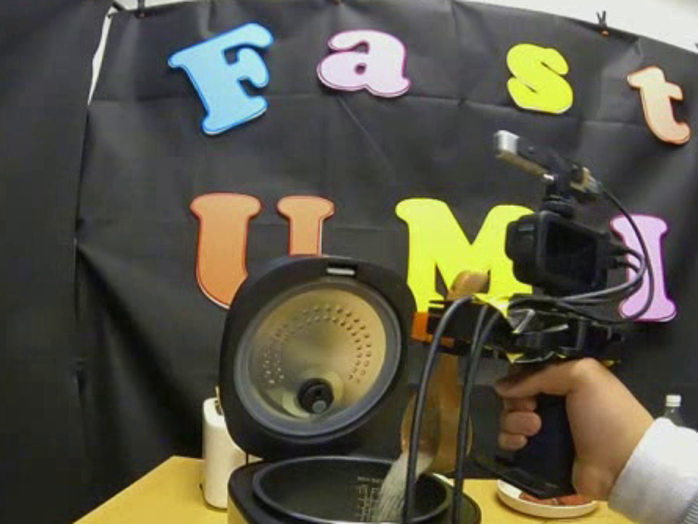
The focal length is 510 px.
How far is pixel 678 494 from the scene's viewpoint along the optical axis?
0.757 ft

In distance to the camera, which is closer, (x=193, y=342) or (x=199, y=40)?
(x=193, y=342)

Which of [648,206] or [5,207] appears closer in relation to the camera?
[5,207]

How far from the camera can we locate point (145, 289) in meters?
0.96

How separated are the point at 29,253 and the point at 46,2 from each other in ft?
2.22

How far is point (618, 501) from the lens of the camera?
261 mm

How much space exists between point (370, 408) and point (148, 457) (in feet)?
2.18

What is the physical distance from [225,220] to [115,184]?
0.27m

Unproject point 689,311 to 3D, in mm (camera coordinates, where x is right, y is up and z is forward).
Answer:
(818, -85, 990)

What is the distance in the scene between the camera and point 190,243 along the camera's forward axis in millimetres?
1001

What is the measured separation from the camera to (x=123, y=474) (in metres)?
0.91

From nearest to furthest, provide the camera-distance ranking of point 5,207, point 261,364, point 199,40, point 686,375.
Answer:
point 261,364
point 5,207
point 686,375
point 199,40

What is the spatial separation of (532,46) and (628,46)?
0.31m

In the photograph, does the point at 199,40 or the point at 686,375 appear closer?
the point at 686,375

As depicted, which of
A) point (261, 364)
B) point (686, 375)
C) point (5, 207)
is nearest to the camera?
point (261, 364)

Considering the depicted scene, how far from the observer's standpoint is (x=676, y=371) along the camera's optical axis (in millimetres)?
968

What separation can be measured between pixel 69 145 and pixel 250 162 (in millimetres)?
409

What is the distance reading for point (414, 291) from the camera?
1.02 m

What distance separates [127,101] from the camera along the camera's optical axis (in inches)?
41.63

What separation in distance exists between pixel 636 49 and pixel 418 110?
0.72m

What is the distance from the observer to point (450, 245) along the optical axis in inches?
41.38

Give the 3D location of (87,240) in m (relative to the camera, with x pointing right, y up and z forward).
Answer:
(-0.556, 0.071, 0.974)

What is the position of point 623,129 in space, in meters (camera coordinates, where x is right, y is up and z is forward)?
(0.701, 0.411, 1.101)
